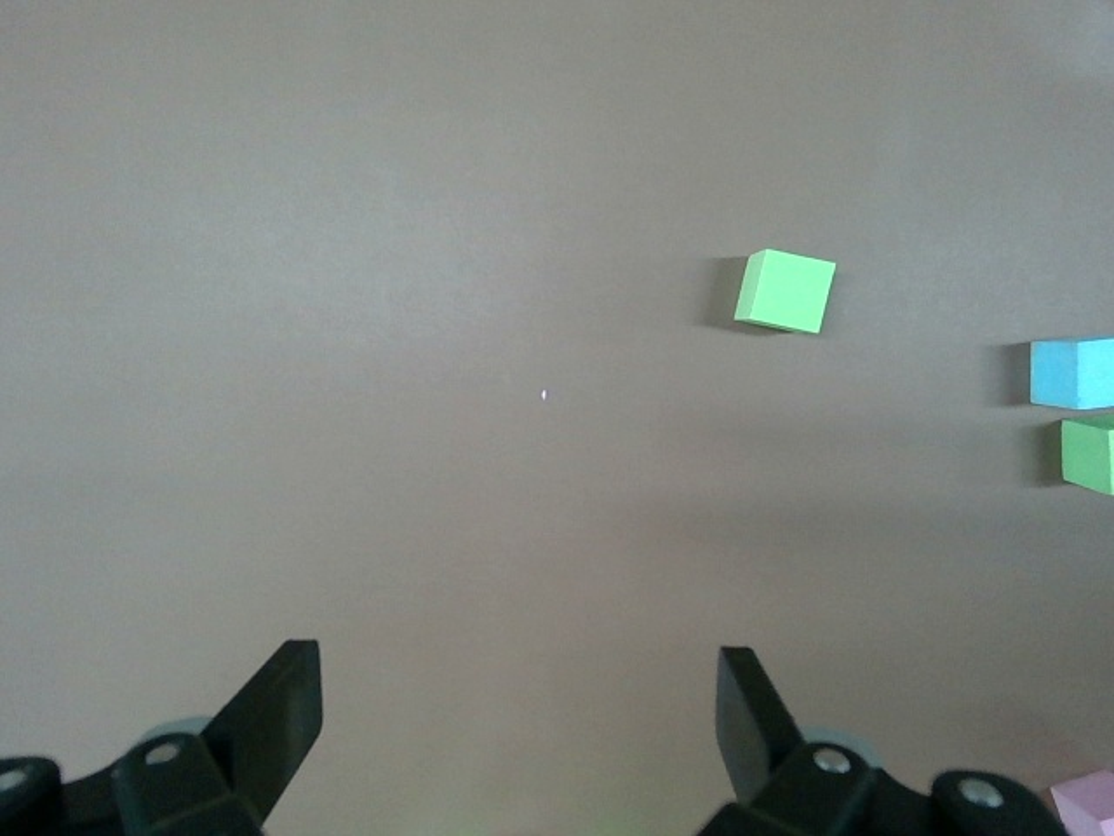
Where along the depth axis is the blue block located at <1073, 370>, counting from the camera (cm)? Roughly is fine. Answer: Maybe 58 cm.
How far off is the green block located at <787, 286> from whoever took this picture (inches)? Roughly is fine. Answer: The depth is 23 in.
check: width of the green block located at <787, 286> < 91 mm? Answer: yes
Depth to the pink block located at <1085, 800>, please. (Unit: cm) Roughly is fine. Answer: Approximately 66 cm.
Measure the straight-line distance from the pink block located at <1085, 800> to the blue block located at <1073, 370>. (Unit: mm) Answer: Straight line: 432 mm.
